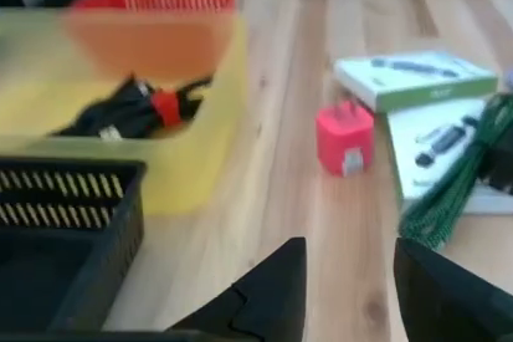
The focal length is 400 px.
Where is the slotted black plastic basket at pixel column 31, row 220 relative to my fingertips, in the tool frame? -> Left by 7.4in, down by 1.9in, forward by 5.0in.
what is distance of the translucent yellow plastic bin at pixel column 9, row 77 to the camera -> Approx. 15.1in.
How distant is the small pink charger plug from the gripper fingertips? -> Approx. 6.7in.
